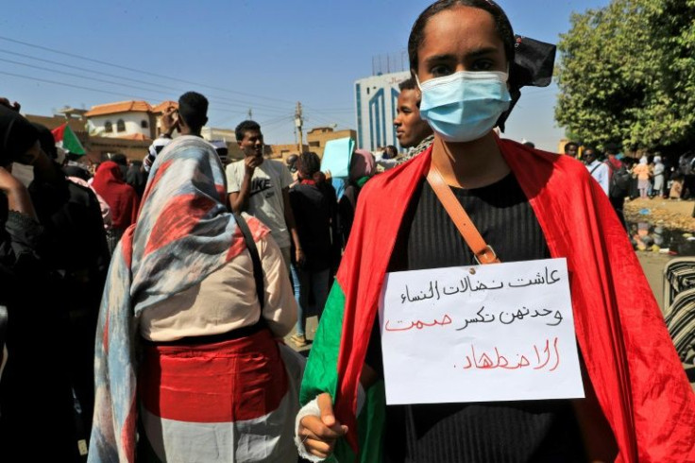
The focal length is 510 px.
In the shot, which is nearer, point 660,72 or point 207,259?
point 207,259

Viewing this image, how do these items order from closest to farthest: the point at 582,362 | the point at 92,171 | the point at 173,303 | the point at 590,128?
the point at 582,362 < the point at 173,303 < the point at 92,171 < the point at 590,128

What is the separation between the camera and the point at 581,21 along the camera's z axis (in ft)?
87.4

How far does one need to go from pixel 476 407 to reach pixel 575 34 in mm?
29535

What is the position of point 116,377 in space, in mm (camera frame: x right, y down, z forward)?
(-873, 552, 1920)

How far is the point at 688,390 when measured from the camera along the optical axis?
1.08 metres

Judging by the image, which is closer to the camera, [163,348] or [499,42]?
[499,42]

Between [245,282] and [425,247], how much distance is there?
0.93 m

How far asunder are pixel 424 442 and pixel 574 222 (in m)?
0.65

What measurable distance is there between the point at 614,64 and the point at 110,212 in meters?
25.4

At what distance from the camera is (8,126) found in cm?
218

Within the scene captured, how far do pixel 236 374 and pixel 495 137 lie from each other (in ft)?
4.22

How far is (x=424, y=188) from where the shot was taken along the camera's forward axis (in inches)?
52.8

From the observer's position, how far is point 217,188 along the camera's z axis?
2104 millimetres

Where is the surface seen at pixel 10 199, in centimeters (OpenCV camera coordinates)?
(-140, -13, 212)

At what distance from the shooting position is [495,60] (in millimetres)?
1255

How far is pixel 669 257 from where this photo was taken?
29.4 feet

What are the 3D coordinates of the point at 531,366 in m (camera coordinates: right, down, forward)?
(0.42, 0.31, 1.16)

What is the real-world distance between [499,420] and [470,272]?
1.16 ft

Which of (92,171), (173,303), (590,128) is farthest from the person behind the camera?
(590,128)

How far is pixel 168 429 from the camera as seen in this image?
1.96 meters

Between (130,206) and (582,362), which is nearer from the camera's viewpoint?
(582,362)

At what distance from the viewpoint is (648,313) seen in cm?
110
